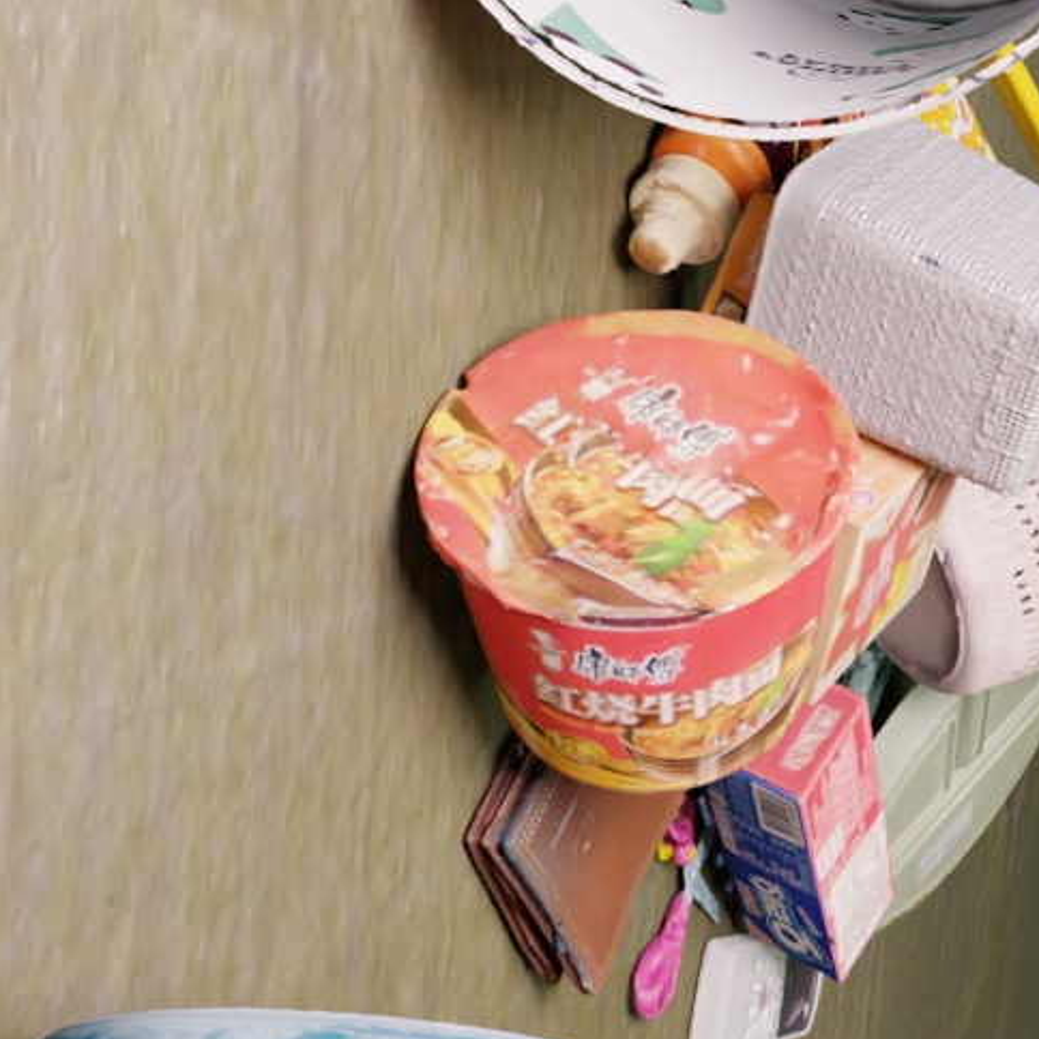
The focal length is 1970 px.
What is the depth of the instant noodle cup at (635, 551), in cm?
64.7
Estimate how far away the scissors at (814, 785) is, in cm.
96.0
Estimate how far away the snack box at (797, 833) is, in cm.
87.2
